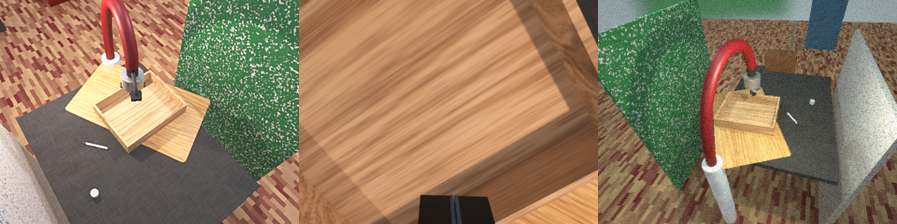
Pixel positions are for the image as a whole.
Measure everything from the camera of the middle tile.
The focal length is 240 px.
To line the hand up with the bin, how far left or right, and how far up or down?
left 1.4 cm, up 0.5 cm
tcp to the bin along the approach axis, how far
[A] 23.2 cm
[B] 36.0 cm
[C] 56.1 cm
[D] 14.9 cm
D
